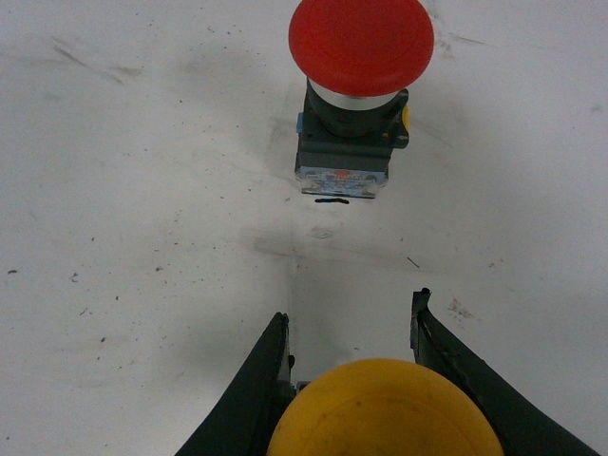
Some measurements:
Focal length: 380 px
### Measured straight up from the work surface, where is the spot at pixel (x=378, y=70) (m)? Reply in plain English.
It's 0.072 m up.

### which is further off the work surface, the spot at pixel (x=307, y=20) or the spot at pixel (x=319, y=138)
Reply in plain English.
It's the spot at pixel (x=307, y=20).

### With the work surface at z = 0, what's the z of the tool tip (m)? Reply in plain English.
The drop is 0.046 m.

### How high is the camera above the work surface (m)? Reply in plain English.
It's 0.148 m up.

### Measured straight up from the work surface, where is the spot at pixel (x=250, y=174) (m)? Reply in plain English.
It's 0.000 m up.

